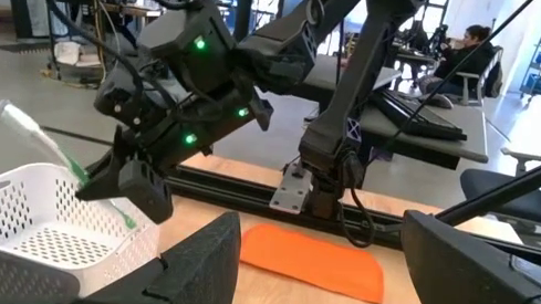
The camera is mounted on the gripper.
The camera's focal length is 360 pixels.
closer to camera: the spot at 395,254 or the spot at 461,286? The spot at 461,286
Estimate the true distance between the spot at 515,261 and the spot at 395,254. Around 49.0 cm
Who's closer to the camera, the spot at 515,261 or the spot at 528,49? The spot at 515,261
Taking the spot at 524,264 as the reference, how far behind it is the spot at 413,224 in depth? Around 2.9 cm
